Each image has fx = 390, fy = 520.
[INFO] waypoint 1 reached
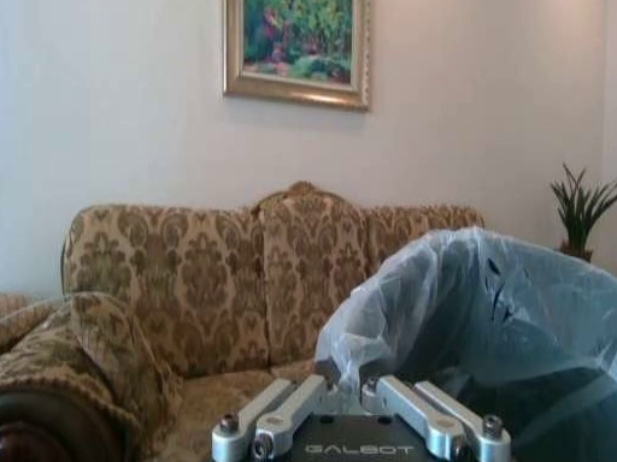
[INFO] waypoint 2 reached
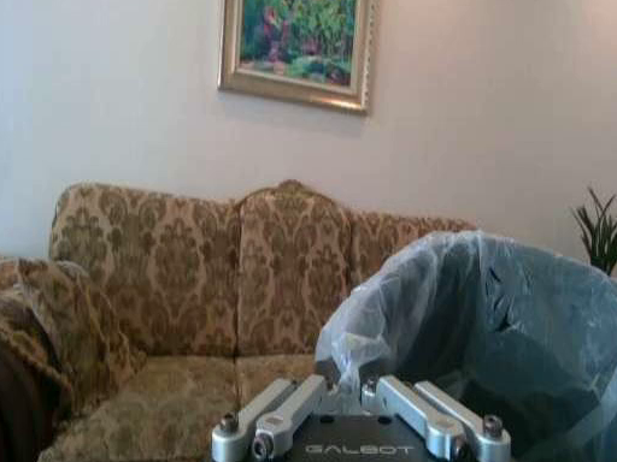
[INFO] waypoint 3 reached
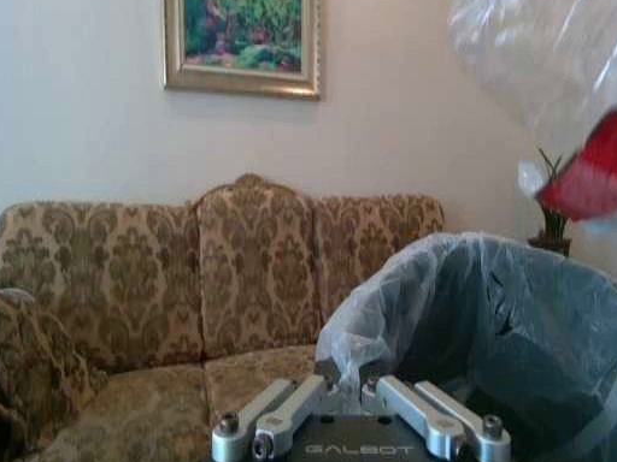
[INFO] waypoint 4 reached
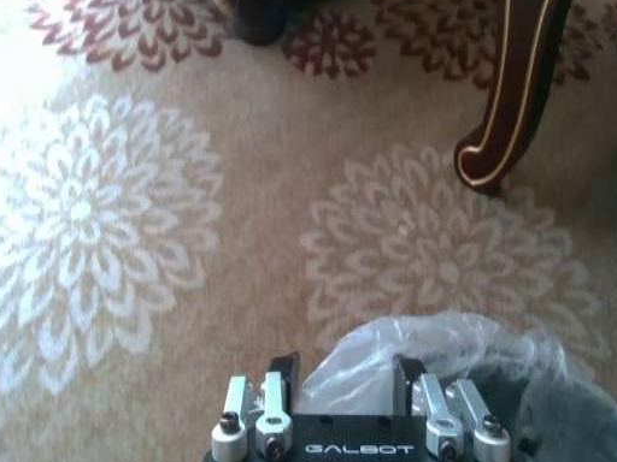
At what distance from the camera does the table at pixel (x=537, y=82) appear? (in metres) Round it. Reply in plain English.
0.5 metres, roughly.

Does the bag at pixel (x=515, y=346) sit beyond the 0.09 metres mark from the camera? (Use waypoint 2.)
yes

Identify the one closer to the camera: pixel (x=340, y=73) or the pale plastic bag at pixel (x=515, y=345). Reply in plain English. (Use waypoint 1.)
That would be the pale plastic bag at pixel (x=515, y=345).

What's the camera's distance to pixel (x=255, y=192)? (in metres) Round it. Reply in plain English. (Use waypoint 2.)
2.0 metres from the camera.

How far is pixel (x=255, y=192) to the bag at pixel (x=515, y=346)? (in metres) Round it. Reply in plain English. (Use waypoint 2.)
Around 1.8 metres, point to point.

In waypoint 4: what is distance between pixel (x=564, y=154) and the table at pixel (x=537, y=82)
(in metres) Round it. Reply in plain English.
Close to 0.3 metres.

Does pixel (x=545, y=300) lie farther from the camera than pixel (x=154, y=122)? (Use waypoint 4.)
no

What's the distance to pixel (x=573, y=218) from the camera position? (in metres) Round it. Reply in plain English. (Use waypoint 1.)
The depth is 2.6 metres.

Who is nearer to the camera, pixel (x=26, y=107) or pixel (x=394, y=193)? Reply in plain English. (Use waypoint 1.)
Pretty sure it's pixel (x=26, y=107).

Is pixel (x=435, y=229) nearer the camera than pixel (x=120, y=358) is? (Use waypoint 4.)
no

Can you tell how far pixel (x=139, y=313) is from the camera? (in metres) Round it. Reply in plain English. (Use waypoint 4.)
That's 0.6 metres.

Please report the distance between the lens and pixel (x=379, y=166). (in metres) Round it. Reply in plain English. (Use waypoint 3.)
2.3 metres, roughly.

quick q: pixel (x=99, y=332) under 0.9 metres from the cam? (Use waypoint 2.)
no

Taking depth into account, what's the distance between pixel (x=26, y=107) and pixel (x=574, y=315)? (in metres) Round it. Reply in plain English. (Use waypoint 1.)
Somewhere around 2.0 metres.

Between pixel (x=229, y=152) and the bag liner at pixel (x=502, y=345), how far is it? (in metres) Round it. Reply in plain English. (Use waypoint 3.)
roughly 1.9 metres

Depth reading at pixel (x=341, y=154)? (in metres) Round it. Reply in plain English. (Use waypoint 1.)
Somewhere near 2.2 metres.

